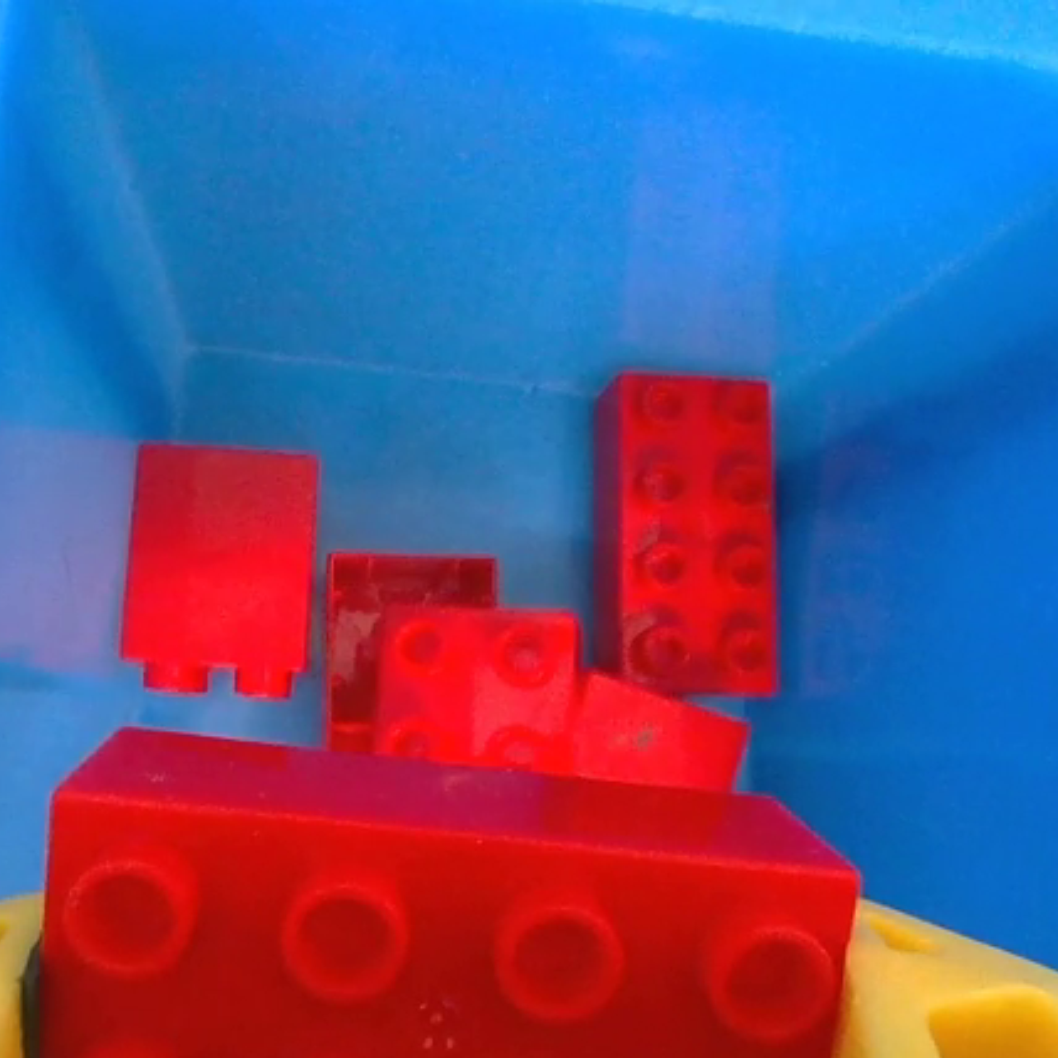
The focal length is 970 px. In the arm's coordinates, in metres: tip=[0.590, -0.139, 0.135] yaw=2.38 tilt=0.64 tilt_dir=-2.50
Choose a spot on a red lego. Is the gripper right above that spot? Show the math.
Red lego: pixel (332, 970)
Spot straight below the gripper: (421, 959)
Gap right in the image ~ -0.009 m
Gap up in the image ~ 0.004 m
Image right, in the arm's axes = (cos(yaw), sin(yaw)) = (cos(2.38), sin(2.38)) = (-0.724, 0.690)
Image up, in the arm's axes = (-sin(yaw), cos(yaw)) = (-0.690, -0.724)
Move = gap right * image right + gap up * image up = -0.009 * (-0.724, 0.690) + 0.004 * (-0.690, -0.724) = (0.004, -0.009) m
Target = tip + move = (0.590, -0.139) + (0.004, -0.009) = (0.594, -0.148) m
Length of the move = sqrt(0.004**2 + (-0.009)**2) = 0.010 m
Lined up (within 0.02 m)? 0.010 < 0.02, so yes
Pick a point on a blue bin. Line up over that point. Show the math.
Blue bin: pixel (376, 233)
Spot straight below the gripper: (421, 959)
Gap right in the image ~ -0.001 m
Gap up in the image ~ 0.103 m
Image right, in the arm's axes = (cos(yaw), sin(yaw)) = (cos(2.38), sin(2.38)) = (-0.724, 0.690)
Image up, in the arm's axes = (-sin(yaw), cos(yaw)) = (-0.690, -0.724)
Move = gap right * image right + gap up * image up = -0.001 * (-0.724, 0.690) + 0.103 * (-0.690, -0.724) = (-0.070, -0.075) m
Target = tip + move = (0.590, -0.139) + (-0.070, -0.075) = (0.520, -0.214) m
Length of the move = sqrt((-0.070)**2 + (-0.075)**2) = 0.103 m
Already lined up (within 0.02 m)? 0.103 >= 0.02, so no
